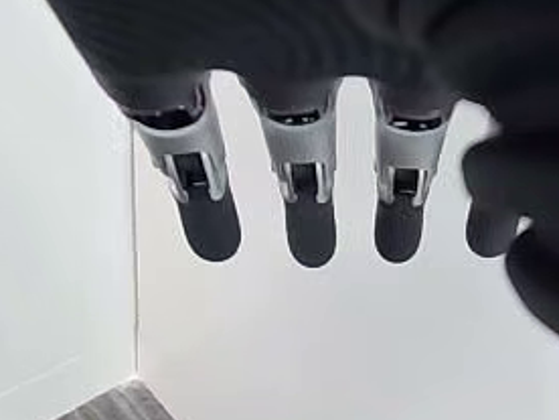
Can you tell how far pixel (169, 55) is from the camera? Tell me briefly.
Looks like 9 centimetres.
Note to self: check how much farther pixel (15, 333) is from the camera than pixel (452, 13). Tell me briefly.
48 centimetres, approximately.
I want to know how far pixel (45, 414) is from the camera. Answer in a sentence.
It's roughly 65 centimetres from the lens.
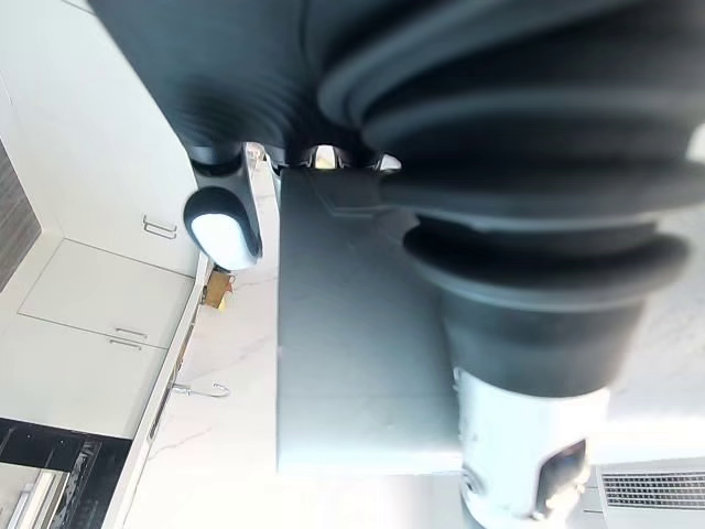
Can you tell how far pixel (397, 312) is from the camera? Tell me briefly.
Looks like 8 centimetres.
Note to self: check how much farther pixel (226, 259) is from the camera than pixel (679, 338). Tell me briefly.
4 centimetres, approximately.
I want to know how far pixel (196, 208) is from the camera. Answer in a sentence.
It's roughly 10 centimetres from the lens.
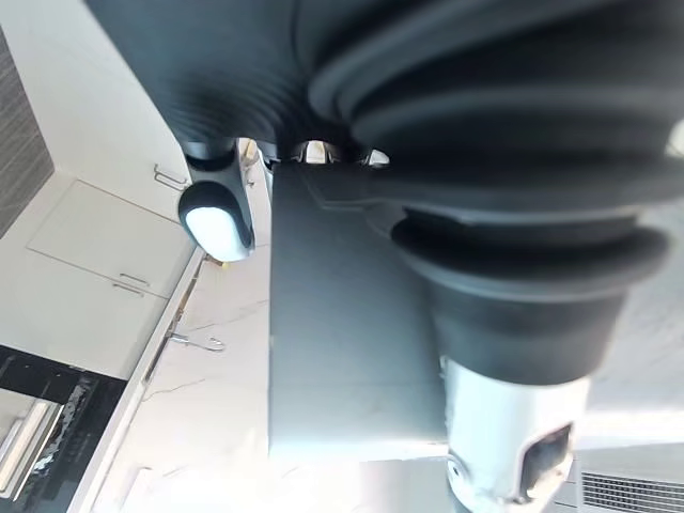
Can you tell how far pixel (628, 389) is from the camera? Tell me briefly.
Looks like 8 centimetres.
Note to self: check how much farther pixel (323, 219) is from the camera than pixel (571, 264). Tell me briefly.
3 centimetres, approximately.
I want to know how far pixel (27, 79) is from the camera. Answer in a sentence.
It's roughly 123 centimetres from the lens.
